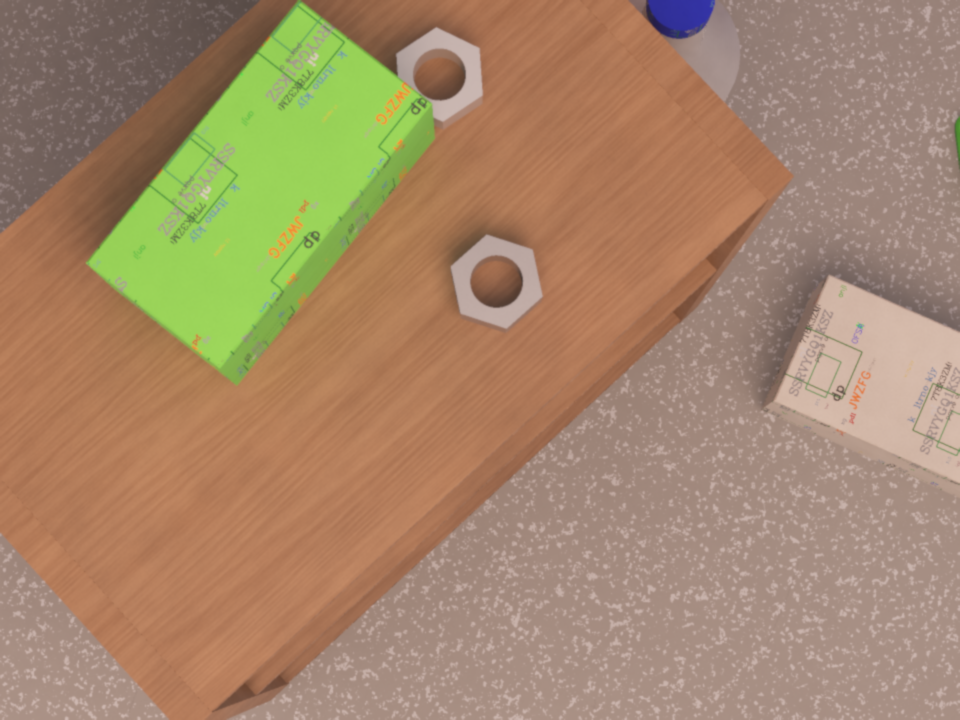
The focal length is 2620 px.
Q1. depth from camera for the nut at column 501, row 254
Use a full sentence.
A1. The distance from the camera to the nut at column 501, row 254 is 39.6 in.

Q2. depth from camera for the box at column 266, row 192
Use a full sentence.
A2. The distance from the camera to the box at column 266, row 192 is 37.4 in.

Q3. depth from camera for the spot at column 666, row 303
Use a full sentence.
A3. The distance from the camera to the spot at column 666, row 303 is 48.5 in.

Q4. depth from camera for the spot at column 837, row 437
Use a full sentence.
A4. The distance from the camera to the spot at column 837, row 437 is 56.1 in.

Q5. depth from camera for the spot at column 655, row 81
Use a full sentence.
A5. The distance from the camera to the spot at column 655, row 81 is 40.5 in.

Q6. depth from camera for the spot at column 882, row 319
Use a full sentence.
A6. The distance from the camera to the spot at column 882, row 319 is 54.9 in.

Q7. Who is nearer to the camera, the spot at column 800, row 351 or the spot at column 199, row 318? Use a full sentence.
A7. Comparing the spot at column 800, row 351 and the spot at column 199, row 318, the smaller distance from the camera belongs to the spot at column 199, row 318.

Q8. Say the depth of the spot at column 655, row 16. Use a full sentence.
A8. The spot at column 655, row 16 has a depth from the camera of 46.0 in.

